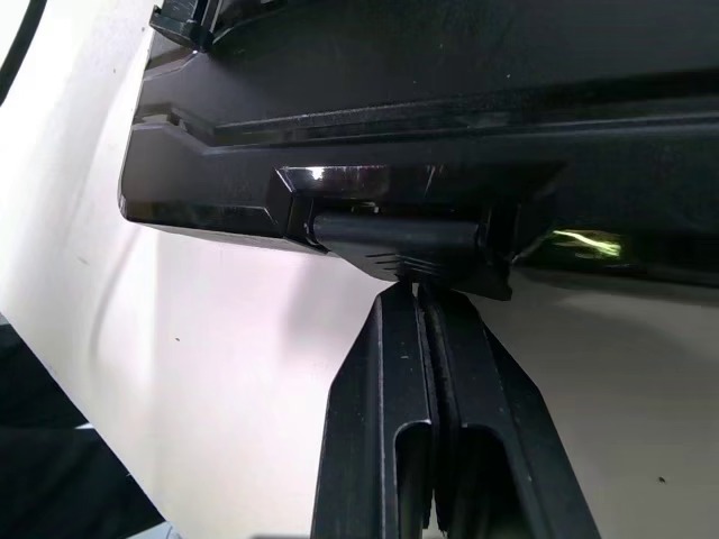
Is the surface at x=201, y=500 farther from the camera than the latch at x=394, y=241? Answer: yes
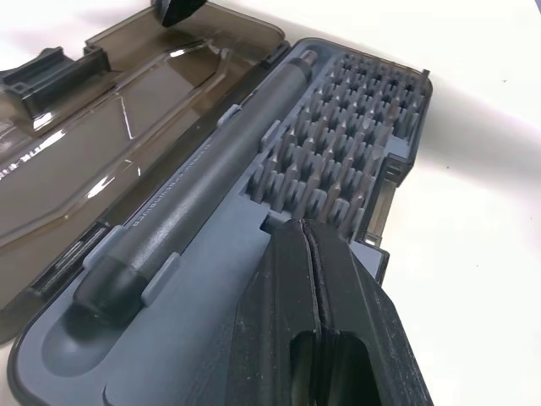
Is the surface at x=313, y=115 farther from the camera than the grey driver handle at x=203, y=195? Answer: yes
